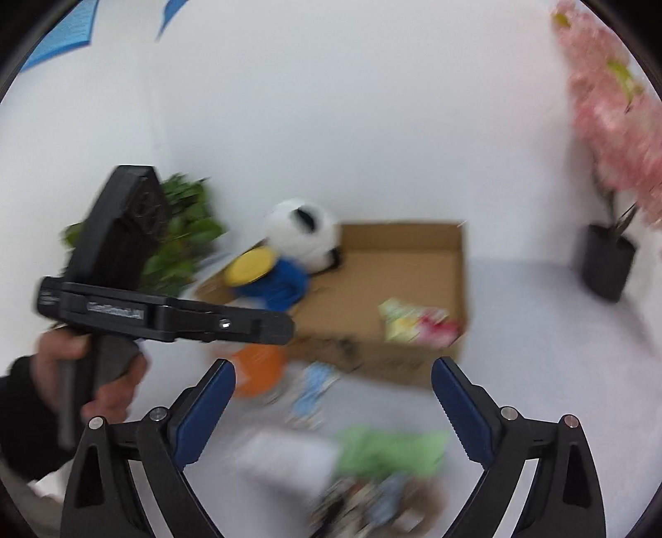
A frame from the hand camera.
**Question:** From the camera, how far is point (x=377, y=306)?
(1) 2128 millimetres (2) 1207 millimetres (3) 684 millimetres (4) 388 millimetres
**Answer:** 4

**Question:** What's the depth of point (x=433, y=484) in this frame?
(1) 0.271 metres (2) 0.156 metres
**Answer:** 2

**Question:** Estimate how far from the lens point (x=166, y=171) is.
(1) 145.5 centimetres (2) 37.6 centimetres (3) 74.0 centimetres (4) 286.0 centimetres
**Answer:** 3

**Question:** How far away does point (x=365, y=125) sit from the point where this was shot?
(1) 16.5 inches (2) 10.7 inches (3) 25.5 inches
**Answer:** 1

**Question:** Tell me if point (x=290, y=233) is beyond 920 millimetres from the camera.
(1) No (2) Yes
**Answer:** 1

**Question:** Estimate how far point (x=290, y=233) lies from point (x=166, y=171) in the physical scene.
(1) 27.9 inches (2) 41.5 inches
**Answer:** 1

